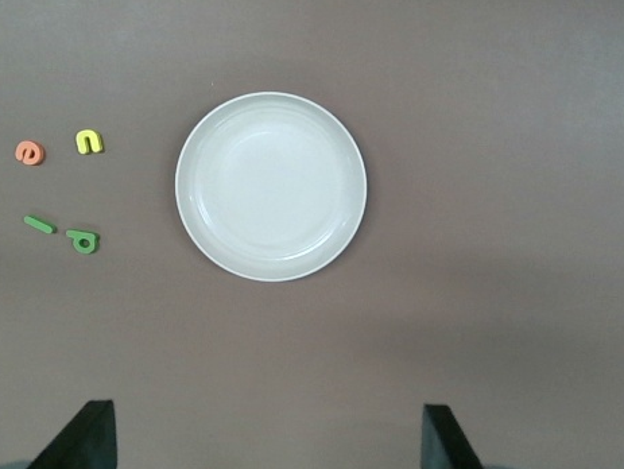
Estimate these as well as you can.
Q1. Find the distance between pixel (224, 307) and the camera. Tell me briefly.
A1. Close to 598 millimeters.

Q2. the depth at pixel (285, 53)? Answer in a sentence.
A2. It's roughly 534 millimeters from the lens.

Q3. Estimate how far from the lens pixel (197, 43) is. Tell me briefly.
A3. Somewhere near 531 millimeters.

